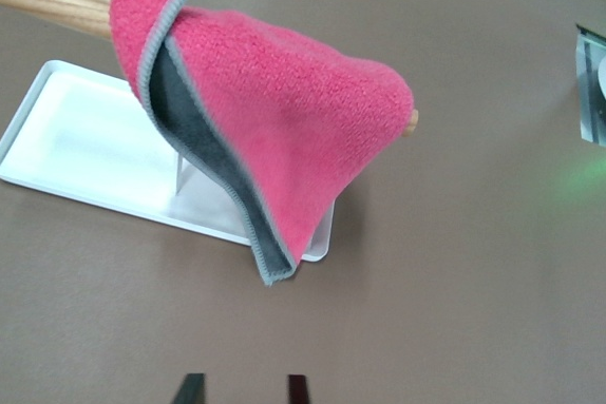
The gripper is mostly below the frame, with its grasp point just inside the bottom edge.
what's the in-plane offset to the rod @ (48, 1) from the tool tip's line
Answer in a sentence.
For a straight-on approach to the rod @ (48, 1), shift the end effector 0.088 m to the left and 0.167 m up.
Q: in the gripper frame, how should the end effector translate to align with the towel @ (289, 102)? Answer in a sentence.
The horizontal and vertical correction to target the towel @ (289, 102) is 0.019 m to the right and 0.126 m up.
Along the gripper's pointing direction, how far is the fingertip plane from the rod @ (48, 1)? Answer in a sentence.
Along where the gripper points, the separation between its tips and the rod @ (48, 1) is 0.028 m.
